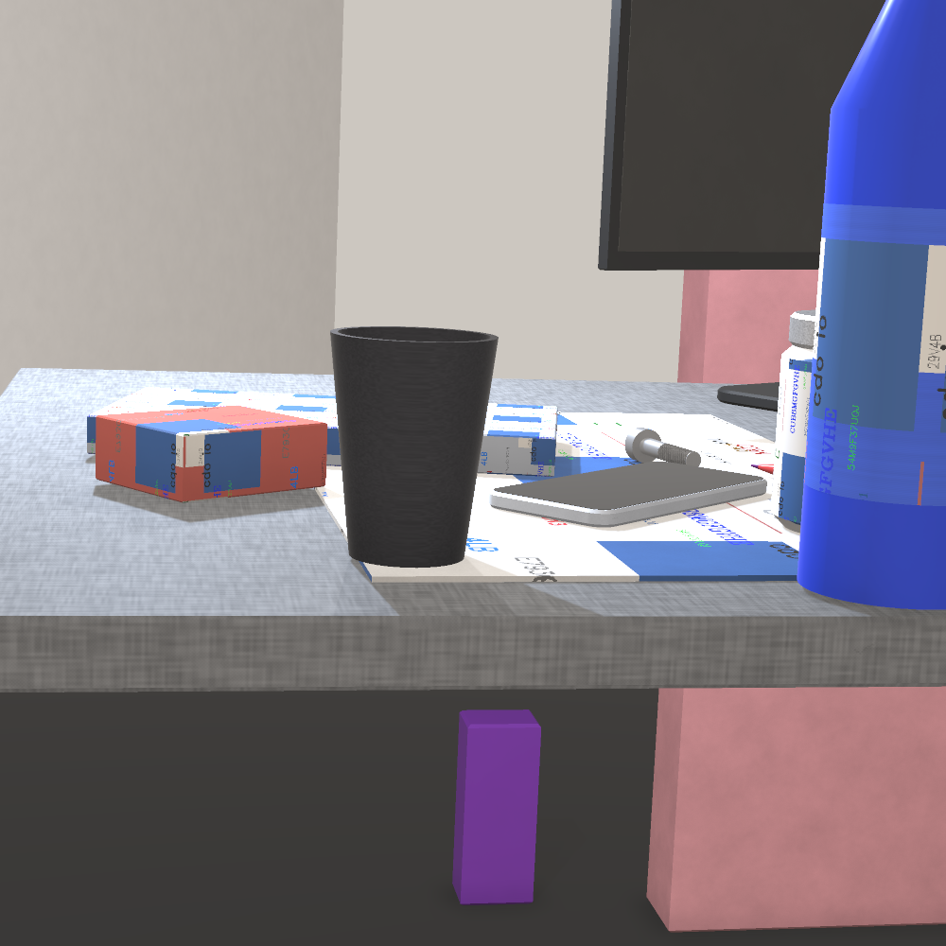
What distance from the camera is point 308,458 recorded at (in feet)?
2.911

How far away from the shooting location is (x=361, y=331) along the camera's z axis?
752mm

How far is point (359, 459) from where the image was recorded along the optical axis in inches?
28.28

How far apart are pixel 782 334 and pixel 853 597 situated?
152.7 centimetres

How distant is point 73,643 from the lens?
24.98 inches

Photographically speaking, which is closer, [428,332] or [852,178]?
[852,178]

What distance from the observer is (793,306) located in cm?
218.5

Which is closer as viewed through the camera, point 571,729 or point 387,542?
point 387,542

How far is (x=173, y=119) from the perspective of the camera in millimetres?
4859

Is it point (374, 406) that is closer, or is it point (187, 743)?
point (374, 406)

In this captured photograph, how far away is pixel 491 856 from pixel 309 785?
52.0 centimetres

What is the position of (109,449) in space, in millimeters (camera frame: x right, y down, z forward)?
(-176, -11, 879)

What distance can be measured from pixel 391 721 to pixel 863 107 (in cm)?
254.0

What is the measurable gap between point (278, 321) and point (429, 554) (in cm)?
489.6

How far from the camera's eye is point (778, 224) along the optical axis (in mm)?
1226

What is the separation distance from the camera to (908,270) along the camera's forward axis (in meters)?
0.668

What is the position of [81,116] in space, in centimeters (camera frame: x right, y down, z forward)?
(-95.9, -87.3, 444.8)
